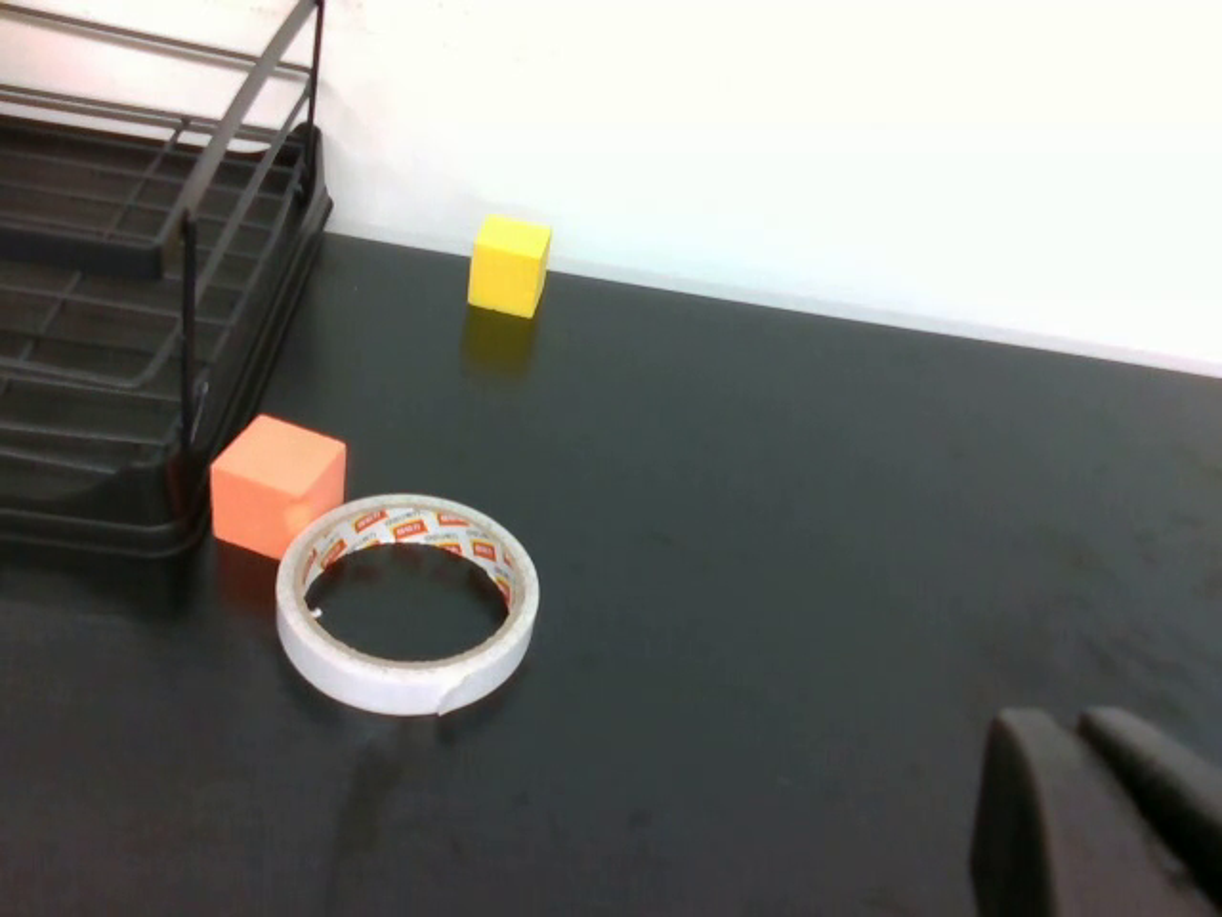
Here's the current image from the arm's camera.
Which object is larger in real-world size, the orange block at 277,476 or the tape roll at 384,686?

The tape roll.

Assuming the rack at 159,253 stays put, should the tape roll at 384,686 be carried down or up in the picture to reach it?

Up.

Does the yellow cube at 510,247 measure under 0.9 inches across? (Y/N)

N.

